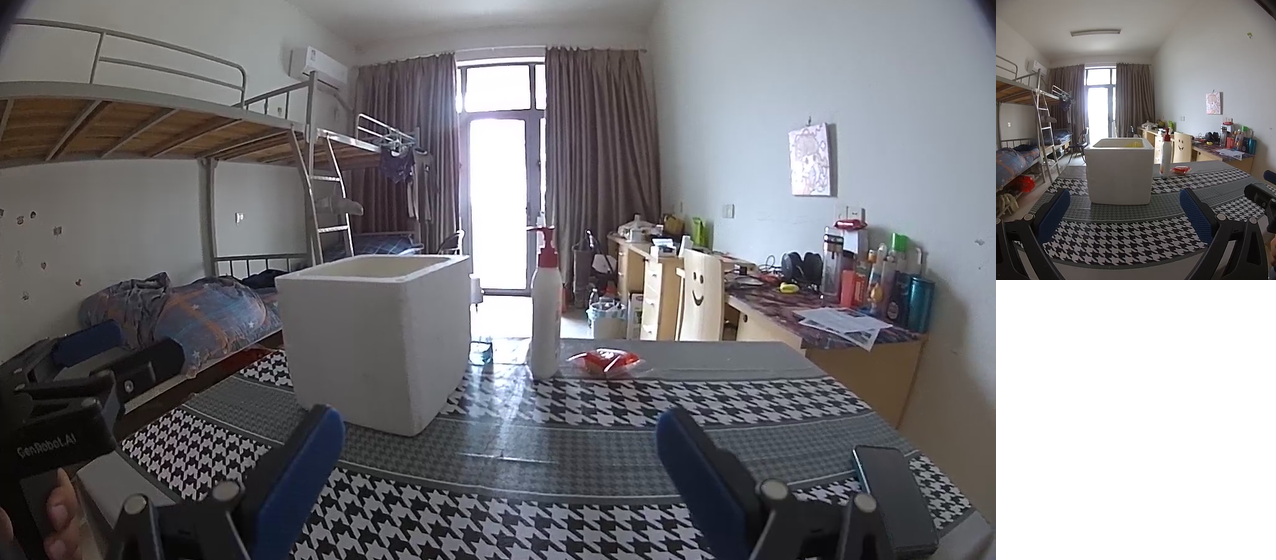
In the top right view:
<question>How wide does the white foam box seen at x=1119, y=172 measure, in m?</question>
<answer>approximately 0.170 m</answer>
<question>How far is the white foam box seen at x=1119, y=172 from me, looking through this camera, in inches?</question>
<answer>approximately 12.6 in</answer>
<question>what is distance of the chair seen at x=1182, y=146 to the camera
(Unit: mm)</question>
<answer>approximately 1311 mm</answer>
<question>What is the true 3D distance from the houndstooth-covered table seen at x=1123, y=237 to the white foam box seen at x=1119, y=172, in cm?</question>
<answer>approximately 15.4 cm</answer>
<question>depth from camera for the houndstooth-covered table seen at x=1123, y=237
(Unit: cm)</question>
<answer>approximately 23.1 cm</answer>
